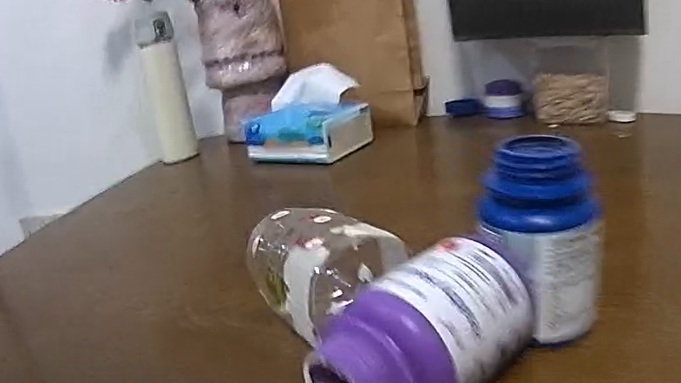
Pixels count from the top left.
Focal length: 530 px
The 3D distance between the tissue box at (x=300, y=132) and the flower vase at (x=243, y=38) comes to 0.239 m.
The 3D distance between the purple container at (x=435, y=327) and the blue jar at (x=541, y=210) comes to 0.082 m.
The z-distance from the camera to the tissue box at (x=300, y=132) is 0.608 m.
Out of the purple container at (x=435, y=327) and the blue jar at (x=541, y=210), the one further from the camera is the blue jar.
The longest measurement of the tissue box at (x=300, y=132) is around 0.161 m.
